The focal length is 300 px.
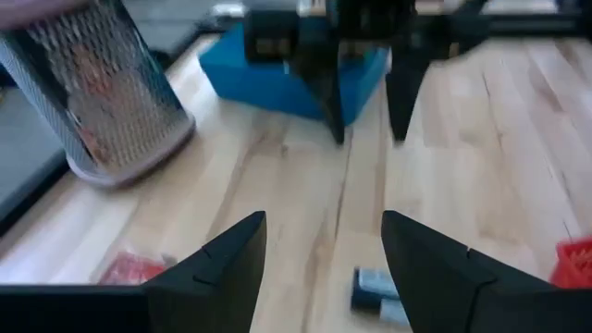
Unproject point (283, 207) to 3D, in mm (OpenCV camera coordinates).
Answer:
(-16, 41, 323)

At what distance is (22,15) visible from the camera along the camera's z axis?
0.240 m

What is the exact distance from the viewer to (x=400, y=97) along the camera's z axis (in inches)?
9.24

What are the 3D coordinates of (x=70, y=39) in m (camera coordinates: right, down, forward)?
(-0.208, -0.119, 0.271)

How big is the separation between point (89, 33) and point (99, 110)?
7.3 cm

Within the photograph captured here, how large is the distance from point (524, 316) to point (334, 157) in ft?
1.053

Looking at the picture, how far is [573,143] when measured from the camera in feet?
1.137

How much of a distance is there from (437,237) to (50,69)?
0.345 metres

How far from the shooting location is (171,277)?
0.197 feet

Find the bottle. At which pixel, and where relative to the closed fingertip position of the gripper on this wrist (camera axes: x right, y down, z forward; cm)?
(379, 296), offset (5.0, 7.5, 11.0)

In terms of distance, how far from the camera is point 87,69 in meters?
0.288

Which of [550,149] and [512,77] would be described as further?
[512,77]

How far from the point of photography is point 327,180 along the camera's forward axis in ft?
1.126

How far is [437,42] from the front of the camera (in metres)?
0.221

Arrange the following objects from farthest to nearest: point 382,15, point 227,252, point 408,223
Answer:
point 382,15 > point 408,223 > point 227,252

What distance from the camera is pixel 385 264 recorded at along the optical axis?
0.270m

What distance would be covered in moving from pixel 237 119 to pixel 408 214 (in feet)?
0.880

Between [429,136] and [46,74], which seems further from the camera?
[429,136]
